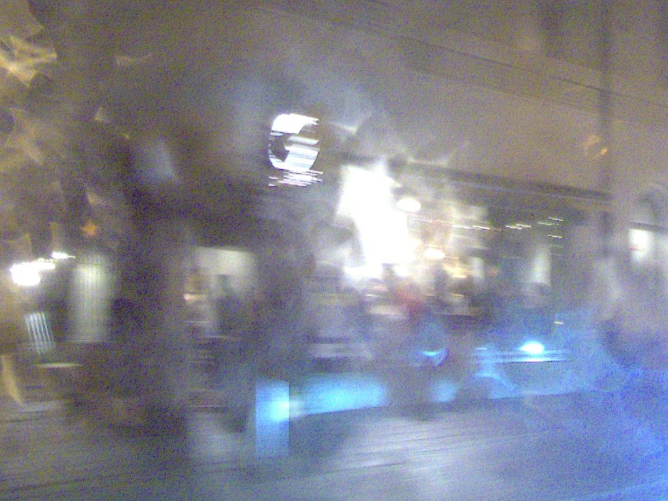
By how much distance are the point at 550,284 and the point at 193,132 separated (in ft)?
22.2

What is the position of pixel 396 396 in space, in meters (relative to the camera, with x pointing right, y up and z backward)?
(0.88, -1.97, -9.36)

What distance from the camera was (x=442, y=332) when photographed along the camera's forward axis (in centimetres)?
1100

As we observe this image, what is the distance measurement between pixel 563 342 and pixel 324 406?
492cm

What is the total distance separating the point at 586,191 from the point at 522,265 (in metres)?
6.06

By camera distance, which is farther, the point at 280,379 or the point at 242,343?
the point at 280,379

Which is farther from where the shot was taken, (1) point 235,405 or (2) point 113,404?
(2) point 113,404

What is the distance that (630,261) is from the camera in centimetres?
1265

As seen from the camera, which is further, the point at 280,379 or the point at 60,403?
the point at 60,403

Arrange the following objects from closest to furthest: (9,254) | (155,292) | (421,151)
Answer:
(155,292), (421,151), (9,254)

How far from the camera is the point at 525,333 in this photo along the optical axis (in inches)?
470

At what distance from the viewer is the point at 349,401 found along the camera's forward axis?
894 cm

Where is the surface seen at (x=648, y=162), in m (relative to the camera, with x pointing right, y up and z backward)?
(5.92, 1.58, -13.09)

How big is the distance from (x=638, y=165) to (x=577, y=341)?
11.7ft

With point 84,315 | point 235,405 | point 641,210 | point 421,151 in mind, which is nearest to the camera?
point 235,405

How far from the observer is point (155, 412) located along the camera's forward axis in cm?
857

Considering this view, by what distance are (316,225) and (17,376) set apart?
7.87 meters

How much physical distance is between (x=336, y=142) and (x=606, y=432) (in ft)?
16.1

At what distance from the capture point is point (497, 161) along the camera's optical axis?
35.6 ft

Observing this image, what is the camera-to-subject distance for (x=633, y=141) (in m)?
12.9

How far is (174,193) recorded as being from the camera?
26.3 feet

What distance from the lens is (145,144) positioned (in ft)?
28.2

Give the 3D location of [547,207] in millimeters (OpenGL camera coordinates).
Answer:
(3559, 677, -11481)
